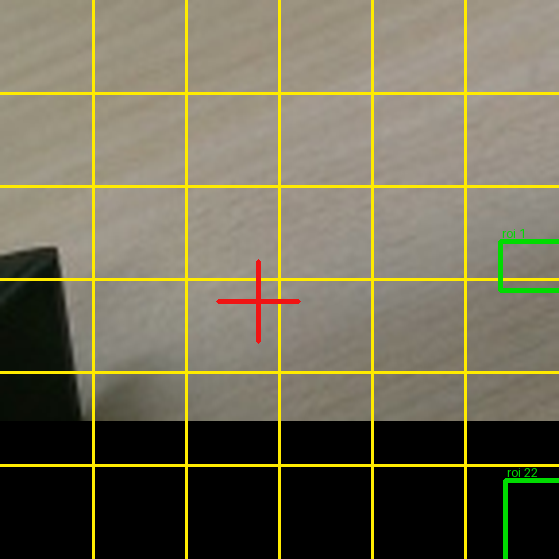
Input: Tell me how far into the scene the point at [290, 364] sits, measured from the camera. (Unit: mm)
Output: Approximately 126 millimeters
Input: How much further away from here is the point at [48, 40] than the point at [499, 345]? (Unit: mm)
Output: Approximately 31 millimeters
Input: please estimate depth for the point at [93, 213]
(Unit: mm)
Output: Approximately 139 millimeters
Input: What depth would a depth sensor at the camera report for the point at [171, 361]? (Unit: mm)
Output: Approximately 128 millimeters
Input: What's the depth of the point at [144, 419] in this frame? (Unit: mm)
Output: Approximately 124 millimeters
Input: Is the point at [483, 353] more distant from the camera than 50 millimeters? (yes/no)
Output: Yes
